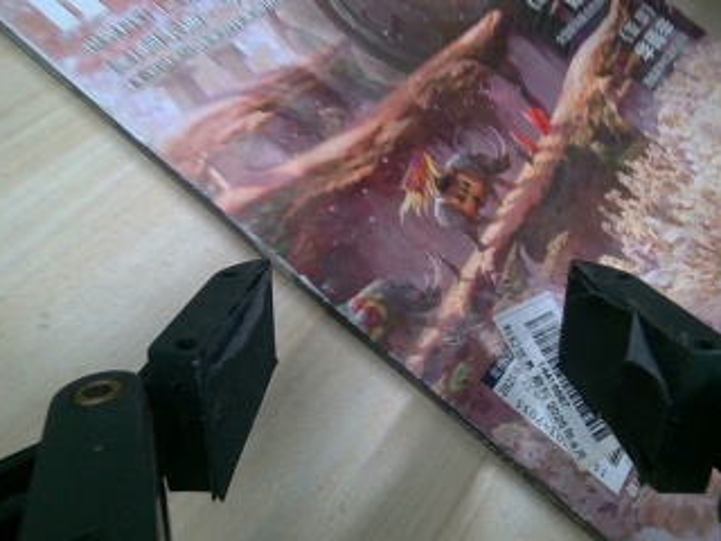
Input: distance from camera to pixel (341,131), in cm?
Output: It's roughly 13.7 centimeters from the lens.
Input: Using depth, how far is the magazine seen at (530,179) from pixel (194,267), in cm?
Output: About 9.6 centimeters.
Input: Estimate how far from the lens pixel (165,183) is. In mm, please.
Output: 132 millimeters.
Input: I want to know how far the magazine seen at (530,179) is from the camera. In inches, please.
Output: 5.6 inches from the camera.
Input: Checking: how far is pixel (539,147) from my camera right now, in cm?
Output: Roughly 14.7 centimeters from the viewpoint.
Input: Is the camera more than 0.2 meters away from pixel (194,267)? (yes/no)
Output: No.
